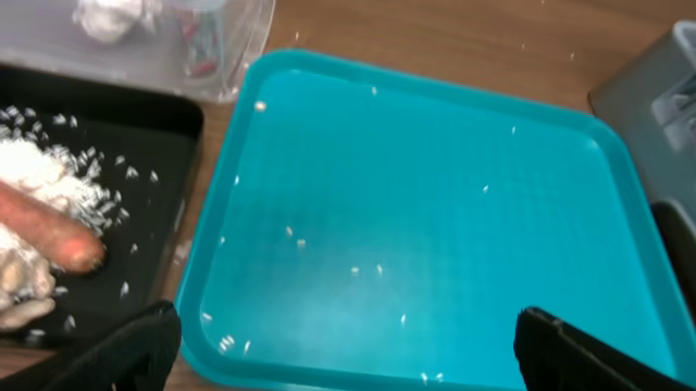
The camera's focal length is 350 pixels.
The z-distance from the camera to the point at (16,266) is 8.7in.
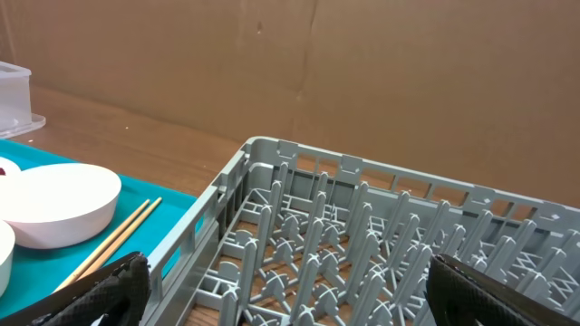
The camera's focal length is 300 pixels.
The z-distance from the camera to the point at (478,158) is 22.1in.
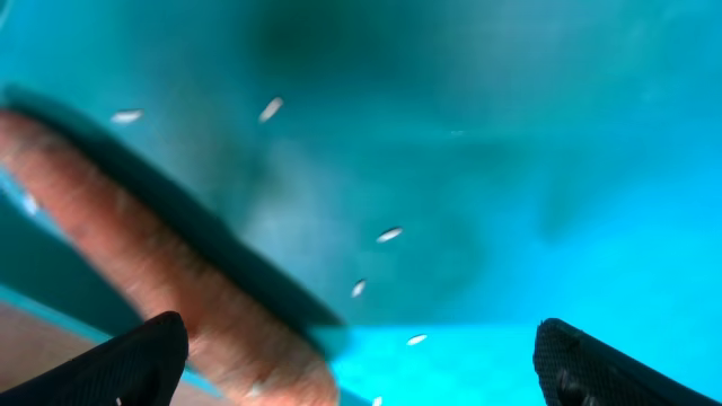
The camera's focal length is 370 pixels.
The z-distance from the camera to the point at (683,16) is 3.4in.
